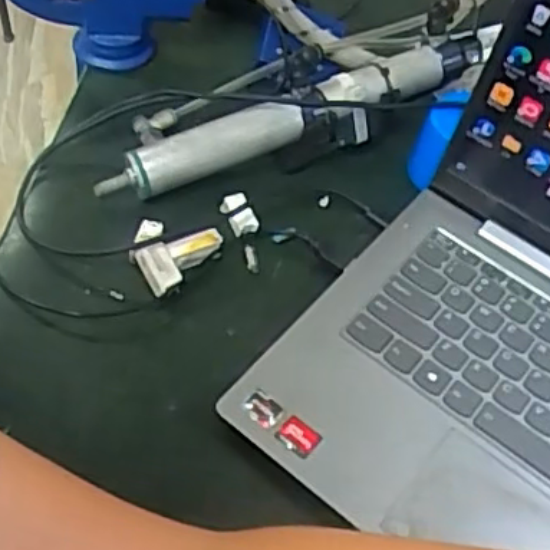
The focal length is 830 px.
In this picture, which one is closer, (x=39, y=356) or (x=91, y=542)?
(x=91, y=542)

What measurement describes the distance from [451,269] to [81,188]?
0.24m

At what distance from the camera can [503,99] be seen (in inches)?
19.36

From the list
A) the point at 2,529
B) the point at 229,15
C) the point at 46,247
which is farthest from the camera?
the point at 229,15

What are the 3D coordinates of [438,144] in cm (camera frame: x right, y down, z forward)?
(10.5, -8.5, 54.7)

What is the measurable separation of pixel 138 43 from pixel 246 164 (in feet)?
0.45

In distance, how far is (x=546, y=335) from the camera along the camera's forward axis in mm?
496

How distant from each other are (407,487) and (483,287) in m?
0.14

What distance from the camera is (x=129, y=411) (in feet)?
1.44

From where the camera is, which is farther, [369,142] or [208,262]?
[369,142]

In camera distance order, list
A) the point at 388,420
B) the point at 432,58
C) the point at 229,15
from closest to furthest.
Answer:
the point at 388,420, the point at 432,58, the point at 229,15

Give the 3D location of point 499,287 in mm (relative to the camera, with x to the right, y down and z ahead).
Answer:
(133, 7, 513)

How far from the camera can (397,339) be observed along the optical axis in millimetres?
479

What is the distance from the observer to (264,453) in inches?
16.94

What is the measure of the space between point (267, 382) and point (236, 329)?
4.4cm

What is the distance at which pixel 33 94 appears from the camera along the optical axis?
71.61 inches

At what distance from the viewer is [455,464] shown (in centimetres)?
43.4

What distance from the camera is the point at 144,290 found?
49.6cm

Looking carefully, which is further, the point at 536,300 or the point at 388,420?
the point at 536,300

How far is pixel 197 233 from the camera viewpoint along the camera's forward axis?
49.7cm

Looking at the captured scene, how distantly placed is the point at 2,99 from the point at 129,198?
4.721 ft

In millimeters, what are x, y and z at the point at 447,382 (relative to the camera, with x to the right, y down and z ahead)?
(93, 58, 467)

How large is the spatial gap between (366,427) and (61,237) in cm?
21.1
